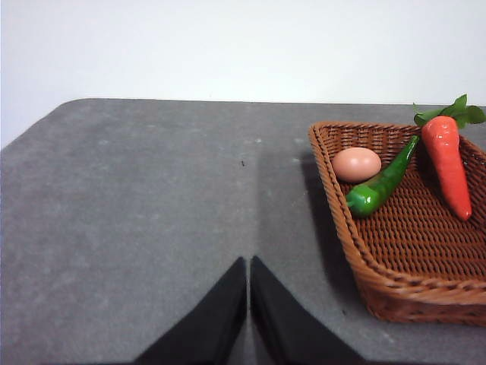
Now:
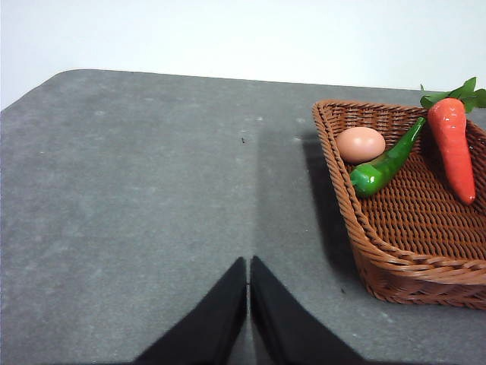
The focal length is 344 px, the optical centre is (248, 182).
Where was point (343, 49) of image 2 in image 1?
[338, 70]
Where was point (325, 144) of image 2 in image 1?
[321, 167]
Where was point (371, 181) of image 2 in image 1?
[368, 201]
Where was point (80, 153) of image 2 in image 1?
[85, 183]
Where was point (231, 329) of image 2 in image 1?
on the gripper
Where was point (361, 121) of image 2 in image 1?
[357, 141]
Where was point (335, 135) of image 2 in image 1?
[331, 156]
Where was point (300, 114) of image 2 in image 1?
[298, 134]
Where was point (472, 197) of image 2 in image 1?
[468, 213]
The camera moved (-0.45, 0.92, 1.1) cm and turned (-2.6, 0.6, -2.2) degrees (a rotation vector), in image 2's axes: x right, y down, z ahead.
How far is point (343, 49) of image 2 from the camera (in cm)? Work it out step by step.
Match in image 1: (338, 70)
Lens distortion: small
Corrected for the turn = (338, 70) rotated by (2.6, -0.6, 2.2) degrees = (340, 56)
Shift in y = 56 - 49 = 7 px, too small to triangulate
Estimated depth: about 70.1 cm
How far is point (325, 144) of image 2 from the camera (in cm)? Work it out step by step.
Match in image 1: (321, 167)
Lens distortion: small
Corrected for the turn = (321, 167) rotated by (2.6, -0.6, 2.2) degrees = (318, 154)
Shift in y = 154 - 144 = 10 px
Pixels from centre = 154 - 182 = -28 px
Depth = (focal length * move down - pixels from centre * move ahead) / shift = (344 * 0.92 - (-28) * 1.1) / 10 = (316.48 - (-30.8)) / 10 = 347.28 / 10 = 34.7 cm
